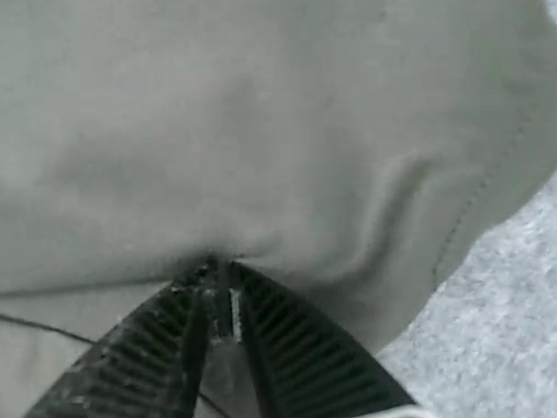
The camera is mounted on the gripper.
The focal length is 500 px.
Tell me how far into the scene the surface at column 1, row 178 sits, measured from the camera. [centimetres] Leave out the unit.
10.9

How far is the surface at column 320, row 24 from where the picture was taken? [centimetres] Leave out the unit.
10.5

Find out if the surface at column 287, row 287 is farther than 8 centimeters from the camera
Yes

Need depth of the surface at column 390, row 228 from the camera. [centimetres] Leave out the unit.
11.8

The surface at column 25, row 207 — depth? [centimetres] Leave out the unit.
11.1

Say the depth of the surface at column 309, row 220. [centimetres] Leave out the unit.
11.7

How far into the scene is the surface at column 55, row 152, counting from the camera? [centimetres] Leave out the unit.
10.8

